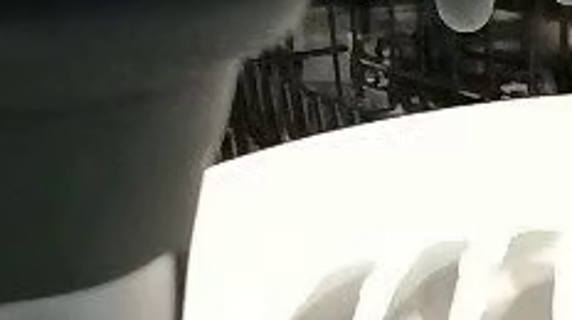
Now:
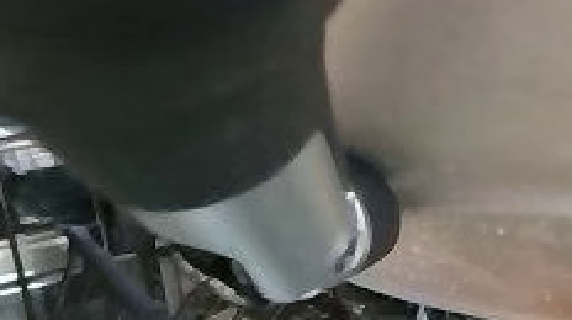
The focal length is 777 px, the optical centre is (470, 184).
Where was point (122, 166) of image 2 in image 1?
on the gripper
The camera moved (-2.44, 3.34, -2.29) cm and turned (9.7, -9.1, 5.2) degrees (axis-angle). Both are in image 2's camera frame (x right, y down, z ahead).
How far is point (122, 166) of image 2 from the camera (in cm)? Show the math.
Same point in image 1: it moves with the camera, so can't triangulate
Estimated depth ≈ 7.0 cm
